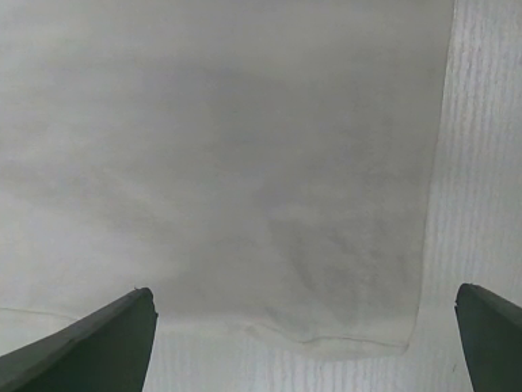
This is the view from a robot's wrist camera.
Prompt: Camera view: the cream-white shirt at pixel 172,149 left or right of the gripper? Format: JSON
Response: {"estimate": "left"}

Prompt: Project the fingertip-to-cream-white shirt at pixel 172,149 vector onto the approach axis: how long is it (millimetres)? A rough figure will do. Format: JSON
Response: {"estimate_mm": 76}

